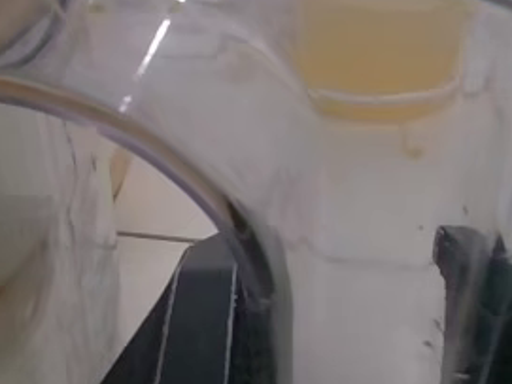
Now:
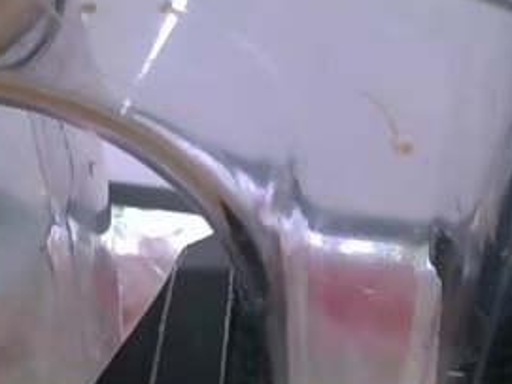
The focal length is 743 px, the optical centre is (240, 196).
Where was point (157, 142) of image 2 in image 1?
moved
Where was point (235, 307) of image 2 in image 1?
on the gripper
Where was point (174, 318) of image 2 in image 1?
on the gripper
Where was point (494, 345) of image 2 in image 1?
on the gripper
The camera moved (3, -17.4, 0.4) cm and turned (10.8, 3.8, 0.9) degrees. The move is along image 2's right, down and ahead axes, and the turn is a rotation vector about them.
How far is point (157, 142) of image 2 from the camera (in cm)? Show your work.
Match in image 1: it moved, so can't triangulate
Estimated depth ≈ 7.6 cm
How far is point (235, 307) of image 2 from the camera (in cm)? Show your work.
Match in image 1: it moves with the camera, so can't triangulate
Estimated depth ≈ 7.2 cm
